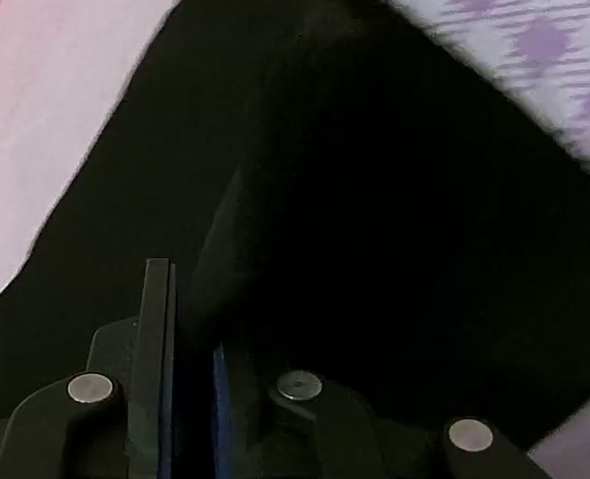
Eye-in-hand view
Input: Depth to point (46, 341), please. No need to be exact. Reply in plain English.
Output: The camera is 242 millimeters from point (46, 341).
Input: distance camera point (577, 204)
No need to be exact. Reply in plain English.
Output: Looks like 126 millimeters.
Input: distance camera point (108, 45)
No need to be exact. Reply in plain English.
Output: The camera is 263 millimeters from point (108, 45).
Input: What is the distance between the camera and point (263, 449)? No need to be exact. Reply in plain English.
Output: Roughly 75 millimeters from the viewpoint.
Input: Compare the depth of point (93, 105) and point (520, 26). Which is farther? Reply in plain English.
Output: Point (93, 105) lies farther out.
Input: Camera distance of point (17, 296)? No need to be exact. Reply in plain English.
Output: Approximately 261 millimeters.
